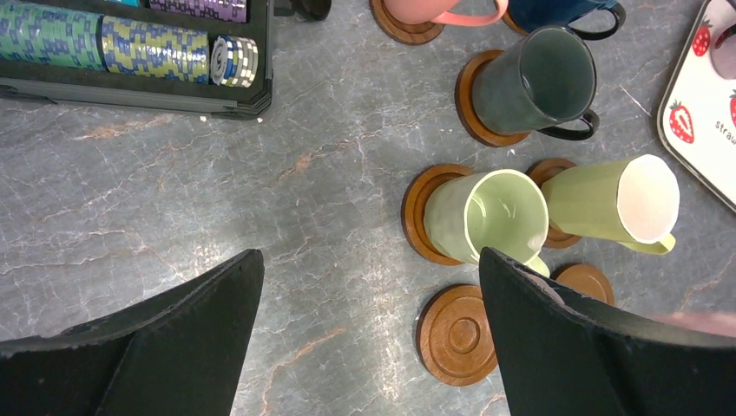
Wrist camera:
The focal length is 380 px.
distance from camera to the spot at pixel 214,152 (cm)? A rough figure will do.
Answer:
34
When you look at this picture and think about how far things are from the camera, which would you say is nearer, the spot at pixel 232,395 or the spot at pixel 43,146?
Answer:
spot at pixel 232,395
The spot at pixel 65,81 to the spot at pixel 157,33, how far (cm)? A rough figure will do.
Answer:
7
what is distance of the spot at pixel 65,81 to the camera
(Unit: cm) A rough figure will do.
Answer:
26
